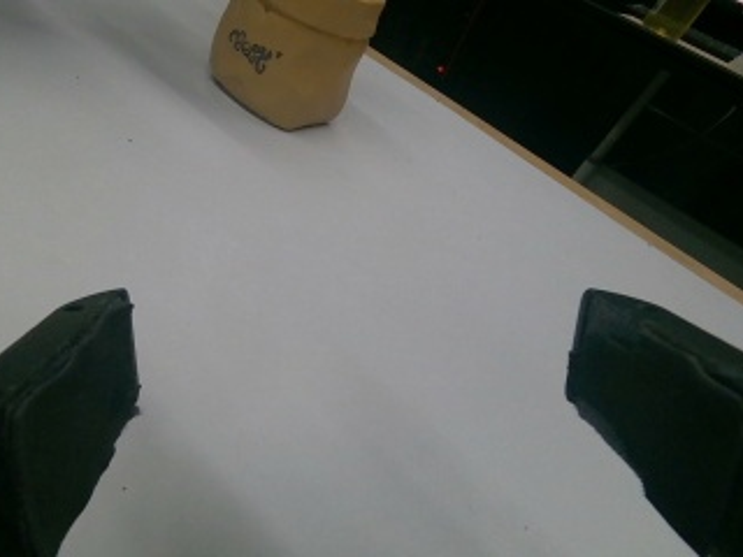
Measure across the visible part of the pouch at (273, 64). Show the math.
Real size ≈ 8.6 cm
Endpoints: (210, 64), (356, 64)
Size in the image = 356 − 210 = 146 px
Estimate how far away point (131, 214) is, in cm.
19.4
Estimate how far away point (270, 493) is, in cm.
13.2
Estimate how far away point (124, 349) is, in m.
0.086
